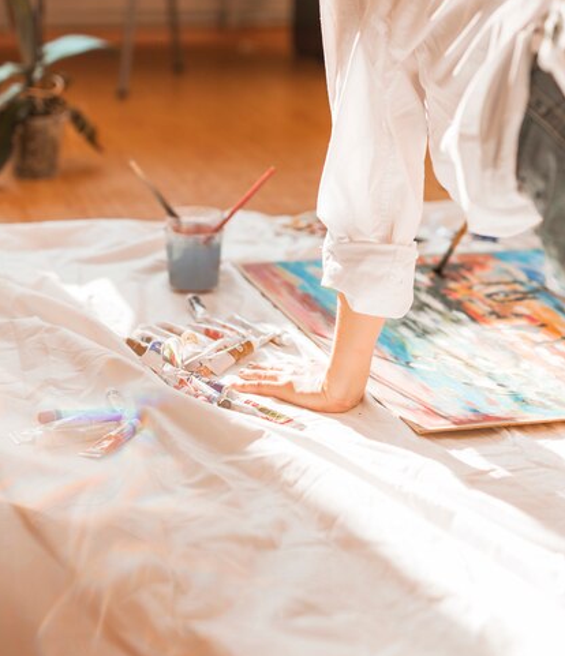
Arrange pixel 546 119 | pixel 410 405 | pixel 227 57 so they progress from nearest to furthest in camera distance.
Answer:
pixel 546 119 < pixel 410 405 < pixel 227 57

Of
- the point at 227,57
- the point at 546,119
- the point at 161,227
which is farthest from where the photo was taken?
the point at 227,57

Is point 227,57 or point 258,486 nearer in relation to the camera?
point 258,486

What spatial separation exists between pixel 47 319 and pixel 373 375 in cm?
44

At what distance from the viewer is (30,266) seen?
1.90 meters

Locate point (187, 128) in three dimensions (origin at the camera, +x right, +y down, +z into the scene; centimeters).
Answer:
(-24, -51, 310)

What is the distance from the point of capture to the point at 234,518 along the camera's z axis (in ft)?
3.91

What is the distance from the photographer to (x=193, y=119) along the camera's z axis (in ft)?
10.5

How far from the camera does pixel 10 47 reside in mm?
3995

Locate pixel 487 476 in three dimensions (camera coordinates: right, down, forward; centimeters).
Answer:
(23, 17, 133)

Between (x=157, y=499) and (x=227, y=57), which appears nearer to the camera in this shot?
(x=157, y=499)

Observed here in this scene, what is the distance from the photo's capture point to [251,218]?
88.9 inches

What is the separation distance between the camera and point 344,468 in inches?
50.4

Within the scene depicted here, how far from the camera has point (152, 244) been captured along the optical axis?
2030 millimetres

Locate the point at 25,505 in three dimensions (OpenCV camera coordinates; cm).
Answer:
(-26, 18, 118)

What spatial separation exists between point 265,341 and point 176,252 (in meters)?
0.24

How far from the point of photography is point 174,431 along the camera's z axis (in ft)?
4.37

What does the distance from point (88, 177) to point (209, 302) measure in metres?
0.92

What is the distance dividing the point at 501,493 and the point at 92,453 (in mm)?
449

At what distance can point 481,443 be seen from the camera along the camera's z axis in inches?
55.6

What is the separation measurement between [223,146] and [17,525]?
187 cm

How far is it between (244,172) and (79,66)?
1.35 m

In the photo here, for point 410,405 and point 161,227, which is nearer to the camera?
point 410,405
